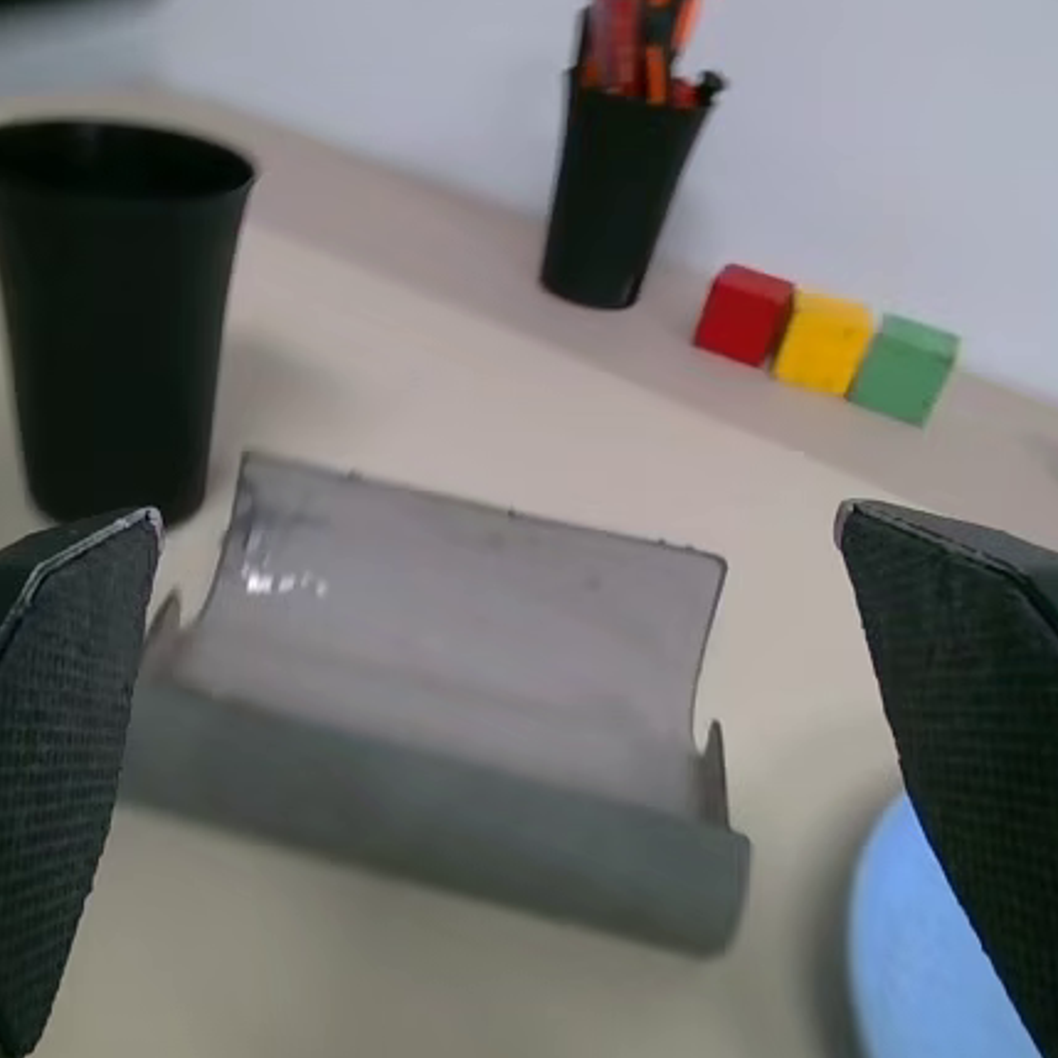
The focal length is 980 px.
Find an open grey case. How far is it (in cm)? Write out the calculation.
Position in the image: (445, 686)
Edge pixels: (161, 614), (724, 760)
Size in pixels = √((724 − 161)² + (760 − 614)²) = 582 px
Real size ≈ 15.9 cm
Distance from the camera = focal length × real size ÷ size in pixels = 980 × 15.9 ÷ 582 = 26.8 cm
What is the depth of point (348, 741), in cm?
20.9
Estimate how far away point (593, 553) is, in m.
0.276
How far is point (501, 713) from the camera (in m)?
0.266
